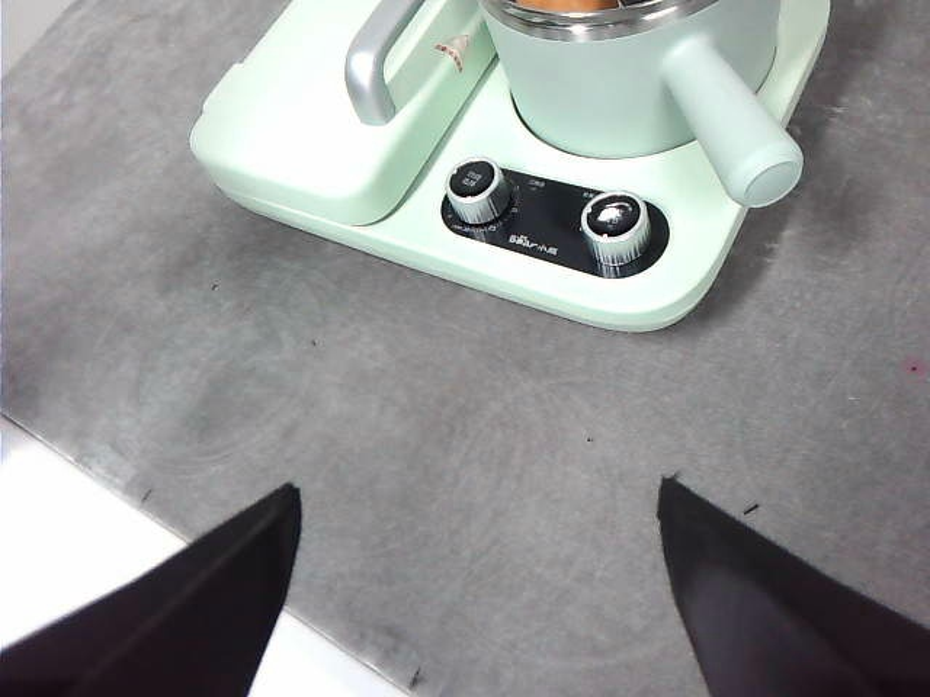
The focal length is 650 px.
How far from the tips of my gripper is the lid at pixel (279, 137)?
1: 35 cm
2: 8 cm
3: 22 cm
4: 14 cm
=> 1
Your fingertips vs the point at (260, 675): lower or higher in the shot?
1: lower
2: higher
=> 2
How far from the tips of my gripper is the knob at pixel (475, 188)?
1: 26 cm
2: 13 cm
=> 1
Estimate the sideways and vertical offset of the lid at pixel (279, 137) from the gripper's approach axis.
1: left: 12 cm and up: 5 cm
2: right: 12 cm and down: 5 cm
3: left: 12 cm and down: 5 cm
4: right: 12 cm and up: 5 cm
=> 1
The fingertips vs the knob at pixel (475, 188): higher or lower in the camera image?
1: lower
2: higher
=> 1
